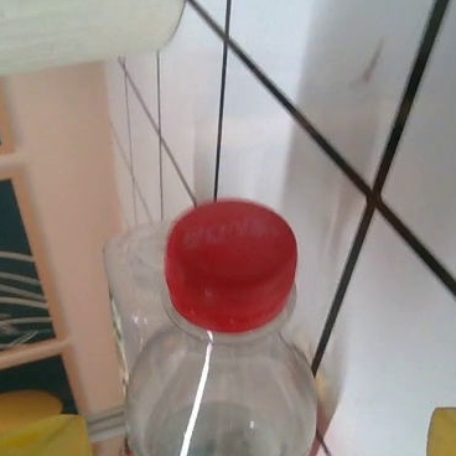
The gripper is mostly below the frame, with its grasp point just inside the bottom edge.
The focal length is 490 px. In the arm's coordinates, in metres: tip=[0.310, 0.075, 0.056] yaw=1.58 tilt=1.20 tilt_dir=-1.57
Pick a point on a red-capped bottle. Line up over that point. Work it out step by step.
Red-capped bottle: at (222, 426)
Going straight down, the gripper lands at: (446, 378)
Error right in the picture ~ -0.033 m
Error up in the picture ~ -0.030 m
Picture right, in the arm's axes = (cos(yaw), sin(yaw)) = (cos(1.58), sin(1.58)) = (-0.009, 1.000)
Picture up, in the arm's axes = (-sin(yaw), cos(yaw)) = (-1.000, -0.009)
Move = error right * picture right + error up * picture up = -0.033 * (-0.009, 1.000) + (-0.030) * (-1.000, -0.009) = (0.030, -0.033) m
Goal = tip + move = (0.310, 0.075) + (0.030, -0.033) = (0.340, 0.042) m
Length of the move = sqrt(0.030**2 + (-0.033)**2) = 0.045 m
Lined up already (within 0.02 m)? 0.045 >= 0.02, so no
